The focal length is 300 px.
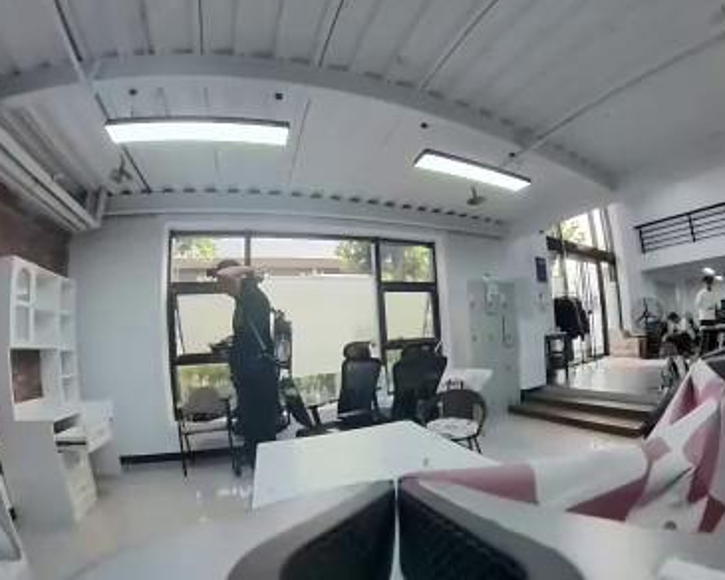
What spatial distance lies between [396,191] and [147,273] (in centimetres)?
304.8

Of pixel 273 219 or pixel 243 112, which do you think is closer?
pixel 243 112

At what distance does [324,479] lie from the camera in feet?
2.513

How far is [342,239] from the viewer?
4.236m

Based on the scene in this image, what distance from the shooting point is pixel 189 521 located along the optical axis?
1.664 metres

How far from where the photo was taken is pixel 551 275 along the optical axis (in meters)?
5.068

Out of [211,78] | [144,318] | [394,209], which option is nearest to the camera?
[211,78]

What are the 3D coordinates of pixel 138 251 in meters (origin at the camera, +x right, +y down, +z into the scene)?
(-2.535, -0.499, 3.057)

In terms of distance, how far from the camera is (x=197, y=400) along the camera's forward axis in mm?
2858

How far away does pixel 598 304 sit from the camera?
517.8 centimetres

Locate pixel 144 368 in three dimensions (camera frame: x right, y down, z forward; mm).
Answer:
(-2400, 777, 2857)

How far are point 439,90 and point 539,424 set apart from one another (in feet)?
12.136

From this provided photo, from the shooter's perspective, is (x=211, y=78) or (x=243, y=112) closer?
(x=211, y=78)

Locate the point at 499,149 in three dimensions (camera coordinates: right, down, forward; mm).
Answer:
(1319, -1432, 2715)

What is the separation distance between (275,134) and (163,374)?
105.40 inches

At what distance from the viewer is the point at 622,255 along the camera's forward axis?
5.245m

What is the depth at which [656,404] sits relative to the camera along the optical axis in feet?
7.608

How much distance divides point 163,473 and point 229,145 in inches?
126.13

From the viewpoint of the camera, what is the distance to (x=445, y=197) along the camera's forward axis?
151.72 inches

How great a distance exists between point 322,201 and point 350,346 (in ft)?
6.565

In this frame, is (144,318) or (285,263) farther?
(285,263)

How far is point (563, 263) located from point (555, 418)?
3.298 m

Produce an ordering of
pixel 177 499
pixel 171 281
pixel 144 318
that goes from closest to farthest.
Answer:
pixel 177 499
pixel 144 318
pixel 171 281
